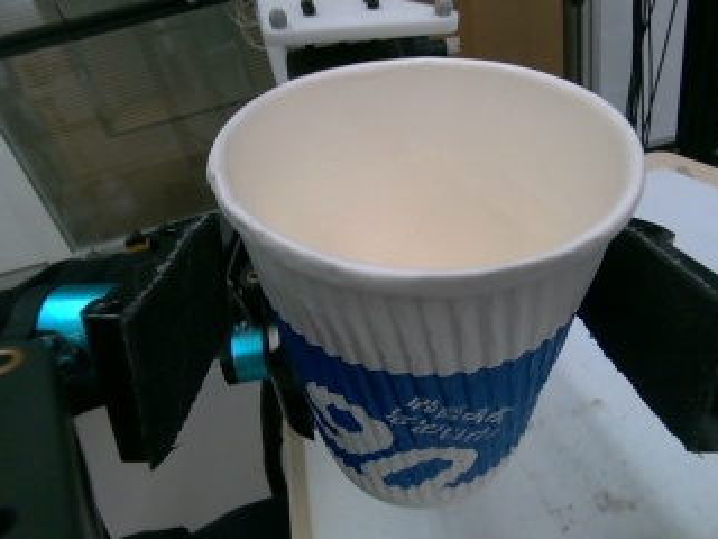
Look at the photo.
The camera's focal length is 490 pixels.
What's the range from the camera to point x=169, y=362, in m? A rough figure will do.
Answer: Roughly 0.08 metres from the viewpoint.
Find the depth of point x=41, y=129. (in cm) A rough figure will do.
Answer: Around 223 centimetres.
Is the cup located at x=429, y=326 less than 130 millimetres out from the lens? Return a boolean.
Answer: True
